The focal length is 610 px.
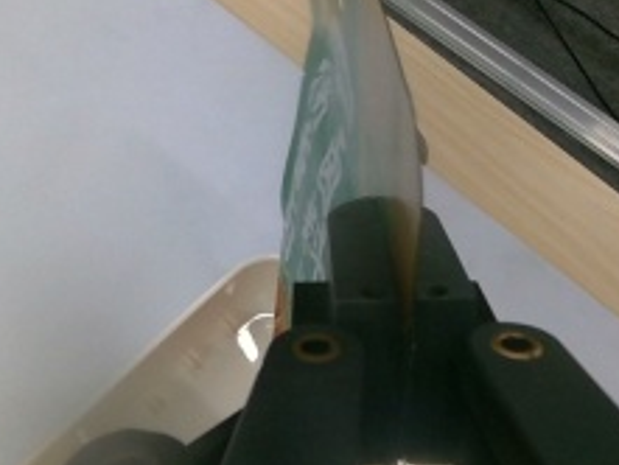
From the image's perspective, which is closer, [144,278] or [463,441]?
[463,441]

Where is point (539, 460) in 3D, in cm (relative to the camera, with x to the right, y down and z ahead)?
(2.1, 2.1, 5.5)

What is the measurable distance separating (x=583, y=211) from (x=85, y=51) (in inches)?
13.16

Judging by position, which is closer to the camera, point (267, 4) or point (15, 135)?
point (15, 135)

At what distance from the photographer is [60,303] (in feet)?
1.06

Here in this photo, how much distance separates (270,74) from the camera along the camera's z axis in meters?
0.39

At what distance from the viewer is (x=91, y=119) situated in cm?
36.4

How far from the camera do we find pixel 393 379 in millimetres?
81

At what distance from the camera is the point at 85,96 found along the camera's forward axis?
0.37m

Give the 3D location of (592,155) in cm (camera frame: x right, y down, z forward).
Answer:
(55.9, -15.2, 118.1)

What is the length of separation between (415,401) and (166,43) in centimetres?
35.6

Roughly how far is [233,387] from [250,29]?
0.23 metres

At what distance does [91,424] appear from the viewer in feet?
0.86

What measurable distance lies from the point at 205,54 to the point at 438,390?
1.135 ft

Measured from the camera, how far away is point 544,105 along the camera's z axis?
1205 mm

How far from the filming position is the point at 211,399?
0.30 metres

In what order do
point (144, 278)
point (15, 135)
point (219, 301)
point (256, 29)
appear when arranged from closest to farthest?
point (219, 301)
point (144, 278)
point (15, 135)
point (256, 29)

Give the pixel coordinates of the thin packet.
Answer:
(340, 141)
